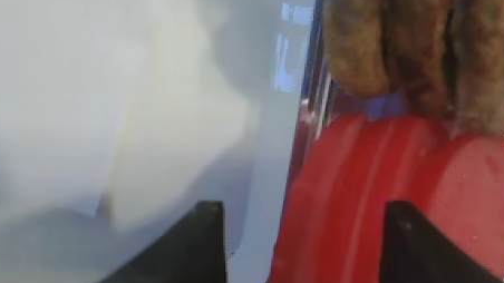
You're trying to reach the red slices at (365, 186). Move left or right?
right

